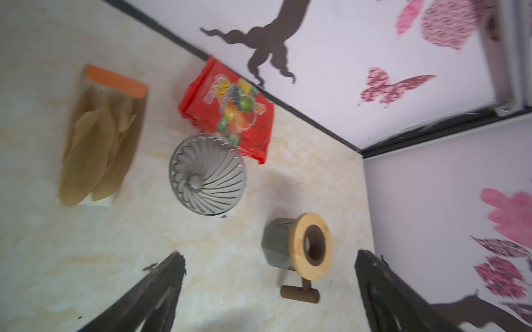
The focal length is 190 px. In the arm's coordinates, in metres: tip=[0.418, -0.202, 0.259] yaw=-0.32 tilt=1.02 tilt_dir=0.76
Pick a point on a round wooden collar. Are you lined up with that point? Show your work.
Round wooden collar: pixel (311, 261)
Spot straight below the gripper: (165, 248)
Error right in the image ~ 0.198 m
Error up in the image ~ -0.020 m
Image right, in the arm's axes = (cos(yaw), sin(yaw)) = (cos(-0.32), sin(-0.32)) = (0.949, -0.315)
Image up, in the arm's axes = (-sin(yaw), cos(yaw)) = (0.315, 0.949)
Move = error right * image right + error up * image up = 0.198 * (0.949, -0.315) + (-0.020) * (0.315, 0.949) = (0.182, -0.081) m
Goal = tip + move = (0.418, -0.202) + (0.182, -0.081) = (0.600, -0.283) m
Distance to move = sqrt(0.182**2 + (-0.081)**2) = 0.199 m
Lined up (within 0.02 m)? 0.199 >= 0.02, so no
